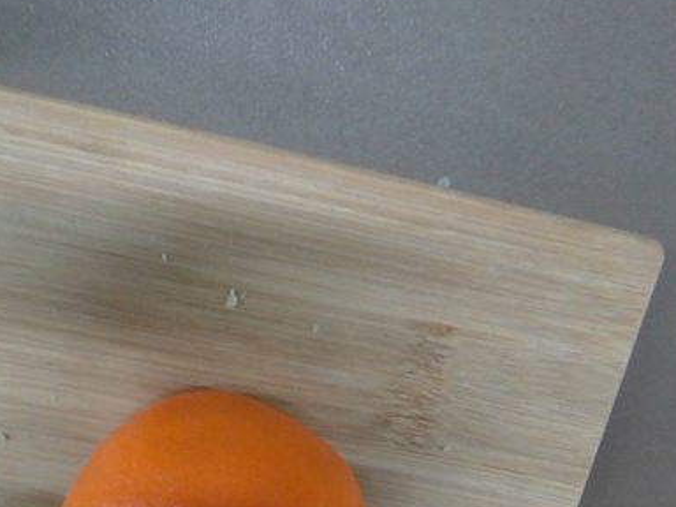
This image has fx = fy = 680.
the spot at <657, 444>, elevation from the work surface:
0 millimeters
